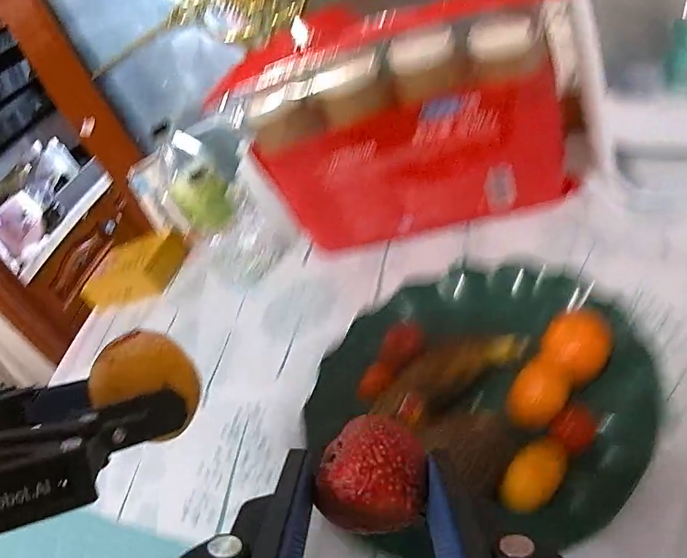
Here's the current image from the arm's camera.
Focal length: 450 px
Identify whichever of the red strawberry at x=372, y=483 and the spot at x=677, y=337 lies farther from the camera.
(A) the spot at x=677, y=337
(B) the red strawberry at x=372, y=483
(A)
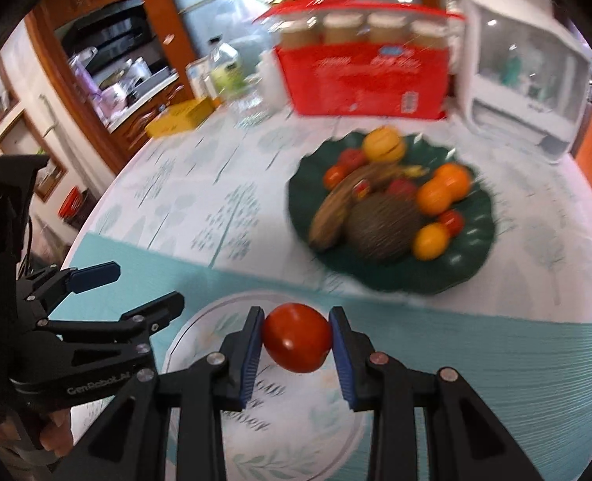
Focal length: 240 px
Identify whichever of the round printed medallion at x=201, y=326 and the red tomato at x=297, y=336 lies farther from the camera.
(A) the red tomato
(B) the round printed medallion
(B)
